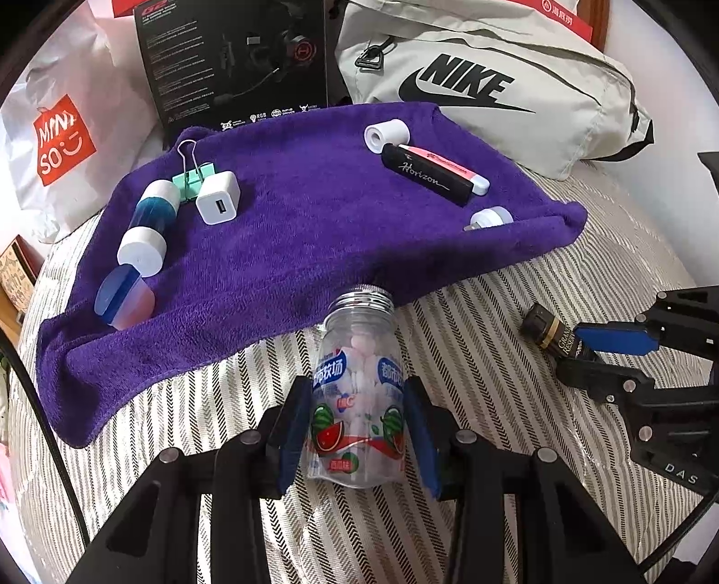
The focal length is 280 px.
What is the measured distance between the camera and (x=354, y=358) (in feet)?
0.318

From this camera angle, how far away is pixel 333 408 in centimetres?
8.9

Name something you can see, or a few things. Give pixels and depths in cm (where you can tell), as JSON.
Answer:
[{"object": "white charger", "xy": [218, 198], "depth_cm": 16.6}, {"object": "green binder clip", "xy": [195, 177], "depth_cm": 19.5}, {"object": "black headset box", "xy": [234, 61]}, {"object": "Miniso bag", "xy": [61, 139]}, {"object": "blue-pink cup", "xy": [124, 302], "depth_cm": 11.4}, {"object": "clear candy bottle", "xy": [357, 389]}]

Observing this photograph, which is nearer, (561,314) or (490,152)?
(561,314)

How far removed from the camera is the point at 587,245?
0.614 ft

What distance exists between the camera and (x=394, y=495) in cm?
9.4

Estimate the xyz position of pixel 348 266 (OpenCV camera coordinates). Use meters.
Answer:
(-0.005, -0.010, 0.114)

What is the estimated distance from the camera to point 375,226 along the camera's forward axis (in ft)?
0.583

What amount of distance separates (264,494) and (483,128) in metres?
0.338

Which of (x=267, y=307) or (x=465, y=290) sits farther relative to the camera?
(x=465, y=290)

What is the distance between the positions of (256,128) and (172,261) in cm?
15.1

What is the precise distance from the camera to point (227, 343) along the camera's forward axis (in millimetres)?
121

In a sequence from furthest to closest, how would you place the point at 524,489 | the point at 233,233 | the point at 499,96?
1. the point at 499,96
2. the point at 233,233
3. the point at 524,489

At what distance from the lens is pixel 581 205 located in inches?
6.28

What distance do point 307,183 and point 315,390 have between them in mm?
165

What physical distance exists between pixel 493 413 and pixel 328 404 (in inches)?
3.20

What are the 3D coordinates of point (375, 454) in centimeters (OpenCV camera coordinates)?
(0.5, 5.2, 7.9)

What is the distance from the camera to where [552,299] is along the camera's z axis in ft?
0.502
